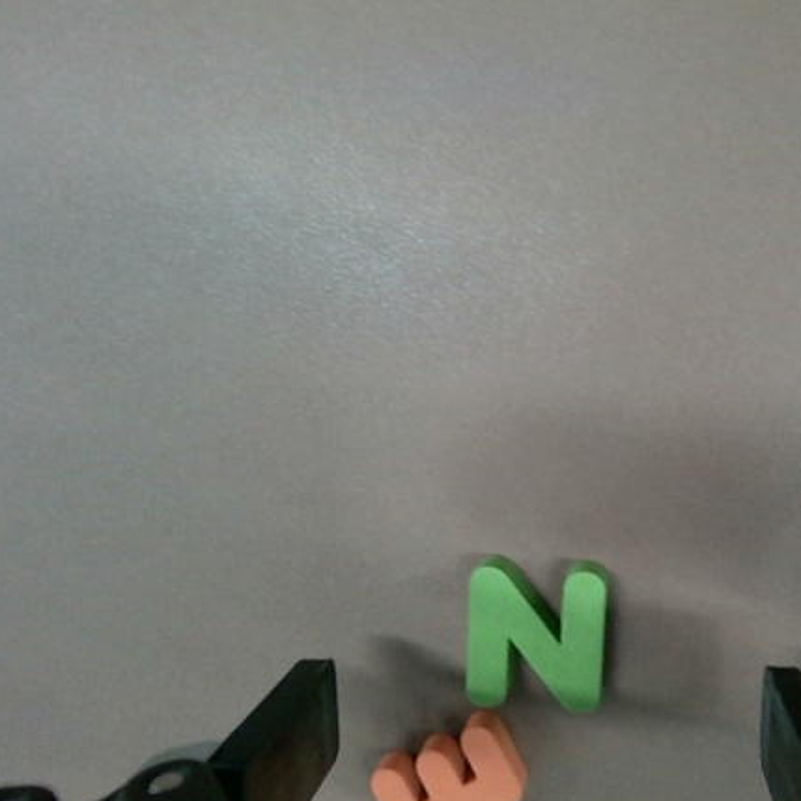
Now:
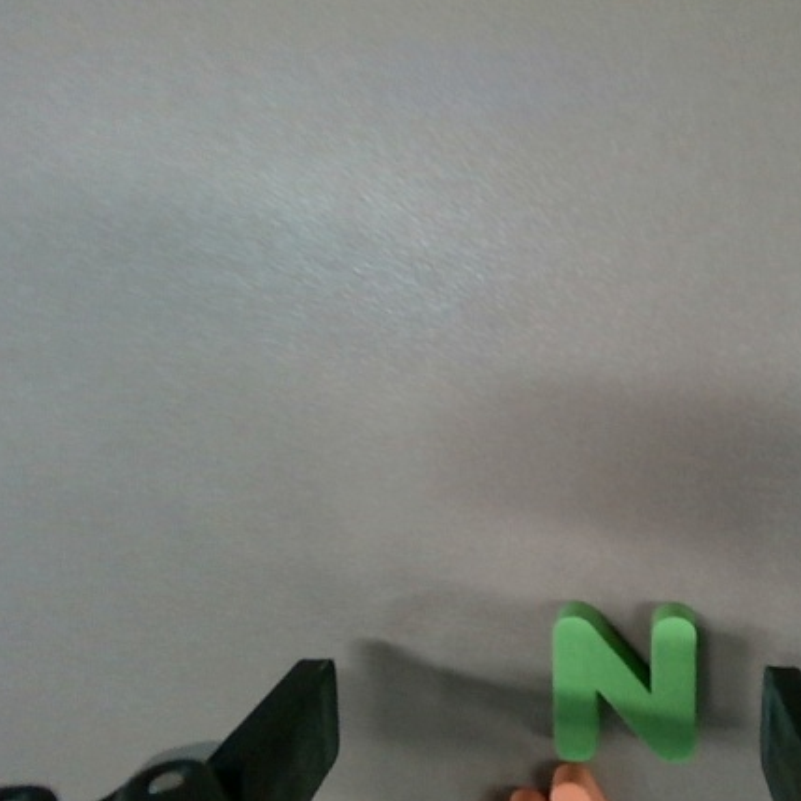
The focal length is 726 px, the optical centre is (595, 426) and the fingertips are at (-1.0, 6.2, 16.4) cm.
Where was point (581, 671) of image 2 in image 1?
[495, 620]
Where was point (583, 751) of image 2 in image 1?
[494, 697]
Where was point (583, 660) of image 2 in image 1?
[497, 609]
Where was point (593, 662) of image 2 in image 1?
[507, 612]
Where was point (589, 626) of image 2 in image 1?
[505, 577]
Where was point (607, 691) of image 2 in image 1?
[519, 641]
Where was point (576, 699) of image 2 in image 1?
[489, 647]
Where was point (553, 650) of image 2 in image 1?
[469, 598]
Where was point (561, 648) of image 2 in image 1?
[477, 597]
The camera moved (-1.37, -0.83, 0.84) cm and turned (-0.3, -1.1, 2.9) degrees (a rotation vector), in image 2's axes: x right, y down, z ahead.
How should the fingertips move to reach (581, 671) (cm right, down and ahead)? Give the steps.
In image 1: (495, 620)
Lens distortion: small
Without the rotation = (495, 620) rotated by (0.3, 1.1, -2.9) degrees = (519, 620)
Disparity in x = 519 - 581 = -62 px
Pixels from centre = 519 - 595 = -76 px
Depth = (focal length * move right - pixels from centre * move ahead) / disparity = (726 * (-1.37) - (-76) * 0.84) / (-62) = (-994.62 - (-63.84)) / (-62) = -930.78 / (-62) = 15.0 cm
Right of the camera = (x - centre x) * depth / focal length = (581 - 595) * 15.0 / 726 = -0.3 cm
Down from the camera = (y - centre y) * depth / focal length = (671 - 426) * 15.0 / 726 = 5.1 cm
Offset = (right, down, depth) - fingertips = (-0.3, 5.1, 15.0) - (-1.0, 6.2, 16.4) = (0.7, -1.1, -1.4) cm
Would closing now pinch that exact spot? maybe
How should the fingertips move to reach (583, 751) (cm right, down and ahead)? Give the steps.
In image 1: (494, 697)
Lens distortion: small
Without the rotation = (494, 697) rotated by (0.3, 1.1, -2.9) degrees = (522, 696)
Disparity in x = 522 - 583 = -61 px
Pixels from centre = 522 - 595 = -73 px
Depth = (focal length * move right - pixels from centre * move ahead) / disparity = (726 * (-1.37) - (-73) * 0.84) / (-61) = (-994.62 - (-61.32)) / (-61) = -933.3 / (-61) = 15.3 cm
Right of the camera = (x - centre x) * depth / focal length = (583 - 595) * 15.3 / 726 = -0.3 cm
Down from the camera = (y - centre y) * depth / focal length = (751 - 426) * 15.3 / 726 = 6.8 cm
Offset = (right, down, depth) - fingertips = (-0.3, 6.8, 15.3) - (-1.0, 6.2, 16.4) = (0.7, 0.6, -1.1) cm
Would closing now pinch that exact spot? yes
